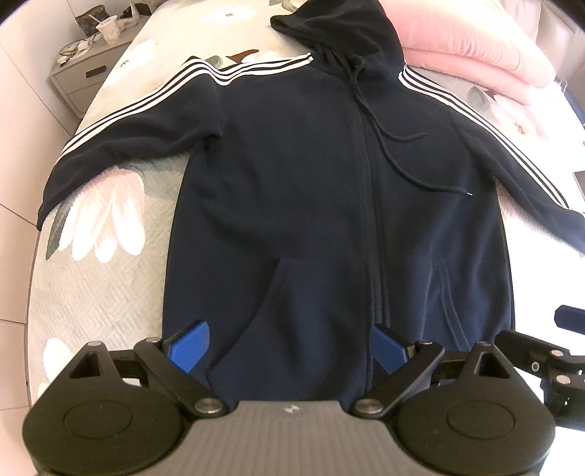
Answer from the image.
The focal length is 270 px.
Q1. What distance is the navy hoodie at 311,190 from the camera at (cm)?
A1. 34.8 cm

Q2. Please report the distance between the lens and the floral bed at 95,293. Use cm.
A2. 29.8 cm

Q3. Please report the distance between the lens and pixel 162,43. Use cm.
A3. 46.3 cm

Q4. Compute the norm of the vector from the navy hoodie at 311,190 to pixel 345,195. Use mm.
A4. 46 mm

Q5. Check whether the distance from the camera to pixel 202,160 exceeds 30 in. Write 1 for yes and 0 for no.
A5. 0

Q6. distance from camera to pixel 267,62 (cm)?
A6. 43.3 cm

